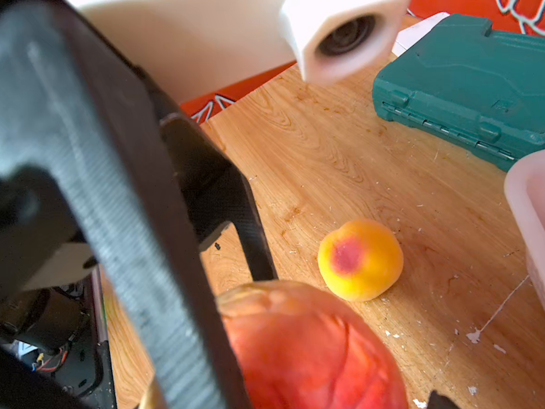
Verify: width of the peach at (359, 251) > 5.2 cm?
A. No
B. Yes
B.
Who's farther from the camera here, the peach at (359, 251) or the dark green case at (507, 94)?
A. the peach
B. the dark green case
B.
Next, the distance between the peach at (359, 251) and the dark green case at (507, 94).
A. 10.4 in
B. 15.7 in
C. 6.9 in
A.
